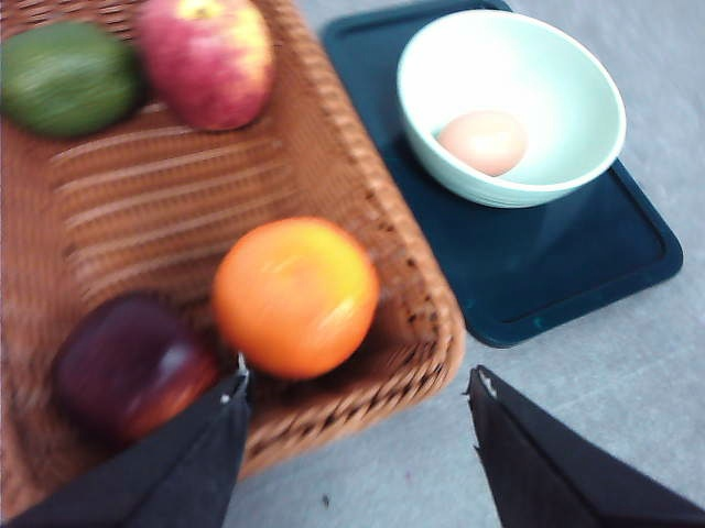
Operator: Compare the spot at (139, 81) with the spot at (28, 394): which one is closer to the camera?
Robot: the spot at (28, 394)
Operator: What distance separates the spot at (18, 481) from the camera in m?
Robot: approx. 0.176 m
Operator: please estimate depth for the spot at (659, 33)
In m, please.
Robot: approx. 0.443 m
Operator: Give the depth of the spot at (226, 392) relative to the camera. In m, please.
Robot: approx. 0.112 m
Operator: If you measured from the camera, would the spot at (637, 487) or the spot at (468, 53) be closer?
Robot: the spot at (637, 487)
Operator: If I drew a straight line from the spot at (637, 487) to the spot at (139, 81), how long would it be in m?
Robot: approx. 0.311 m
